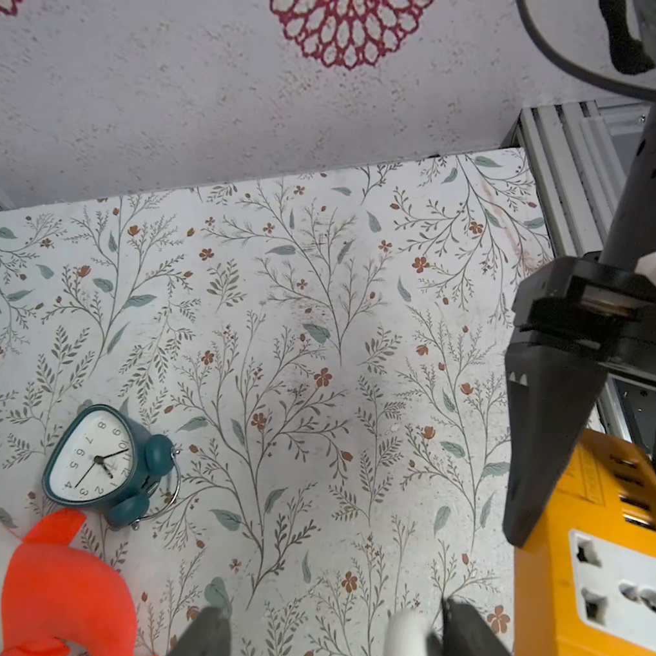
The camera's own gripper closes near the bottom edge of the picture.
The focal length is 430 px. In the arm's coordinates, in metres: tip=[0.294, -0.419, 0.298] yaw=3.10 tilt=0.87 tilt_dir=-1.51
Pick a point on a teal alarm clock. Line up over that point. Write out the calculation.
Teal alarm clock: at (108, 465)
Going straight down, the gripper lands at: (392, 588)
Gap right in the picture: about -0.240 m
Gap up in the picture: about 0.095 m
Picture right, in the arm's axes = (cos(yaw), sin(yaw)) = (cos(3.10), sin(3.10)) = (-0.999, 0.042)
Picture up, in the arm's axes = (-sin(yaw), cos(yaw)) = (-0.042, -0.999)
Move = gap right * picture right + gap up * picture up = -0.240 * (-0.999, 0.042) + 0.095 * (-0.042, -0.999) = (0.236, -0.105) m
New position = tip + move = (0.294, -0.419) + (0.236, -0.105) = (0.530, -0.524) m
Length of the move = sqrt(0.236^2 + (-0.105)^2) = 0.258 m
Lined up before moving (within 0.02 m)? 0.258 >= 0.02, so no
